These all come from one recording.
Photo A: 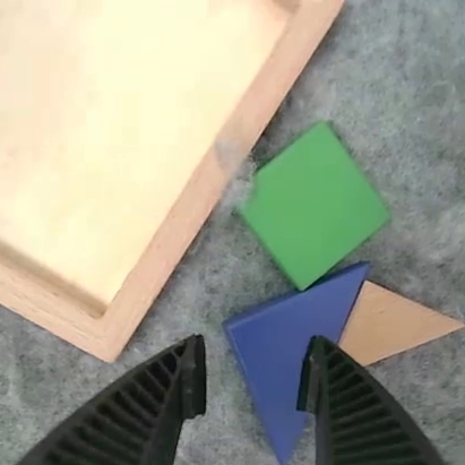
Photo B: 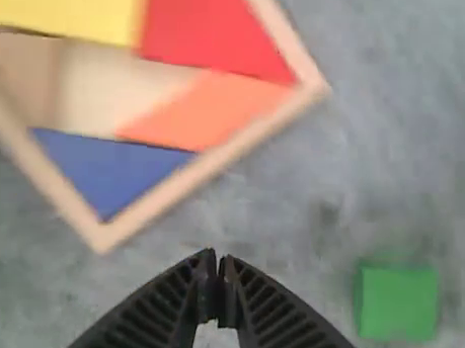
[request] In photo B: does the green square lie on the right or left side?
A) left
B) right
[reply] B
